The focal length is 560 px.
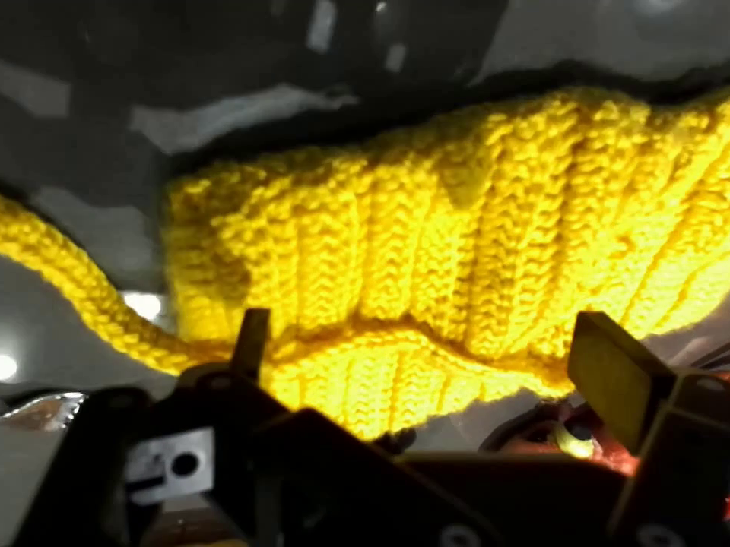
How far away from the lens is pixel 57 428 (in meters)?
0.211

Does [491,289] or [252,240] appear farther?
[491,289]

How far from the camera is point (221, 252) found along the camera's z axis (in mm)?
162

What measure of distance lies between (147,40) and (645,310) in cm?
25.2

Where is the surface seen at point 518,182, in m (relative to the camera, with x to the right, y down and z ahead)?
(0.049, -0.029, 0.183)

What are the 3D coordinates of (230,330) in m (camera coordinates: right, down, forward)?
(-0.046, 0.019, 0.186)

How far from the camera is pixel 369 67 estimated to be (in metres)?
0.160

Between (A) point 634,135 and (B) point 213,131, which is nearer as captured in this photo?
(B) point 213,131

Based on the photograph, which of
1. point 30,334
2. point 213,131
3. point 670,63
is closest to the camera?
point 213,131

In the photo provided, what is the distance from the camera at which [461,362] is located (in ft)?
0.738

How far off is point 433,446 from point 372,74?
0.875 ft

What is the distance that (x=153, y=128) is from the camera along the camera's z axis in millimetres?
147

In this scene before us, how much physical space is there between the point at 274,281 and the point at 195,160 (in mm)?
44

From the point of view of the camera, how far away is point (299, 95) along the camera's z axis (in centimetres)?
15.7

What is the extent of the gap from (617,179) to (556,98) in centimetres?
3.4

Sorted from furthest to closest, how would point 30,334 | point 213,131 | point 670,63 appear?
point 670,63, point 30,334, point 213,131

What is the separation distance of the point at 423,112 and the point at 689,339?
30.4cm

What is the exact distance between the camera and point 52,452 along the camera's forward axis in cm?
22.3

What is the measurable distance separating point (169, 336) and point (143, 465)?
0.097 m

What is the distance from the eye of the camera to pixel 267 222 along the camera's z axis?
0.521 ft

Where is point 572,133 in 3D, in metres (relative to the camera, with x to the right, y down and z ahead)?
(0.064, -0.044, 0.180)

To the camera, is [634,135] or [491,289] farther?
[491,289]

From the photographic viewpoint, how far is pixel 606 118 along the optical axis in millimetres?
179
